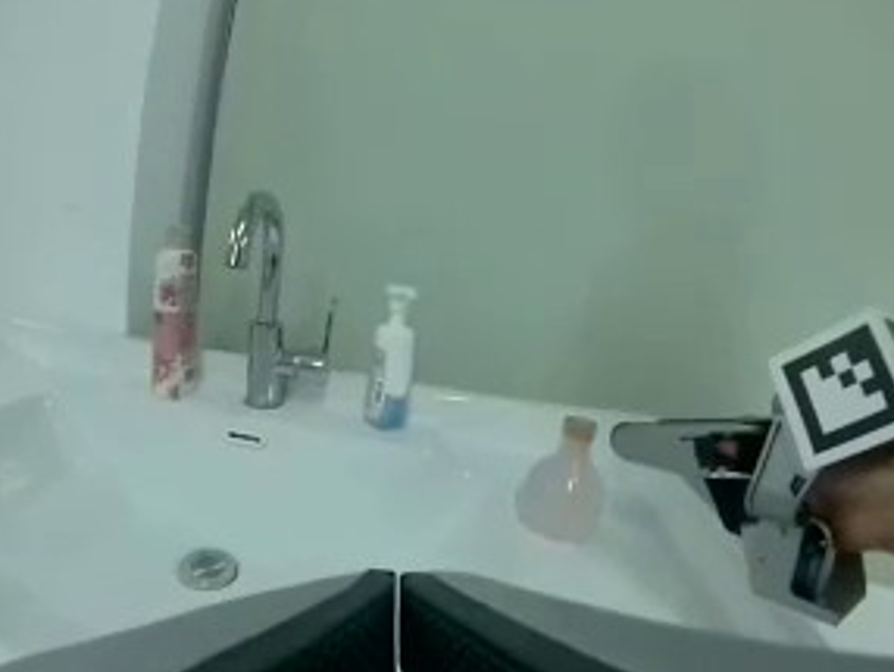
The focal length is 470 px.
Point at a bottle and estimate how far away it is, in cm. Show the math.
Position in the image: (389, 379)
Opposite edges: (383, 429), (401, 287)
Span in the image = √((401 − 383)² + (429 − 287)²) = 143 px
Real span ≈ 16.9 cm
Distance from the camera = focal length × real span / span in the image = 470 × 16.9 / 143 = 55.5 cm
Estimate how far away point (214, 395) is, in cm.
59.4
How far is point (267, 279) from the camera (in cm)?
55.6
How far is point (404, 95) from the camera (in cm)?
72.1
